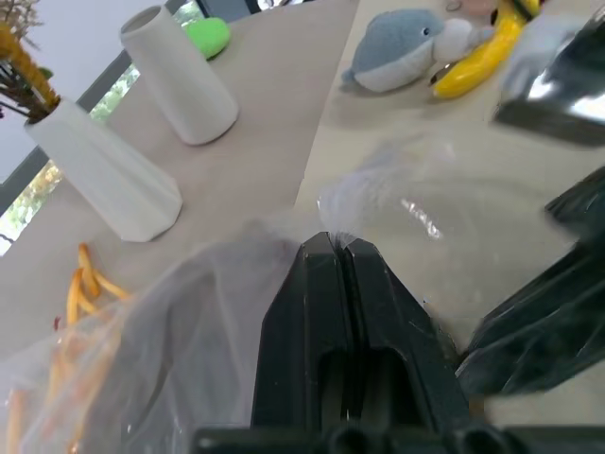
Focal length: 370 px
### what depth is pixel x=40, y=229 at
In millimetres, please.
I'd say 449 millimetres.

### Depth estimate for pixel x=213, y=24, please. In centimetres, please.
It's roughly 54.4 centimetres from the lens.

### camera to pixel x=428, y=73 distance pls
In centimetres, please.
It's about 34.5 centimetres away.

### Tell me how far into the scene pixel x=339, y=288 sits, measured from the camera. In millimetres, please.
Its depth is about 70 millimetres.

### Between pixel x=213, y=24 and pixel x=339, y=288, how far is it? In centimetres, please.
Roughly 58.5 centimetres.

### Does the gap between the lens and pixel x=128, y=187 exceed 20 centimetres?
Yes

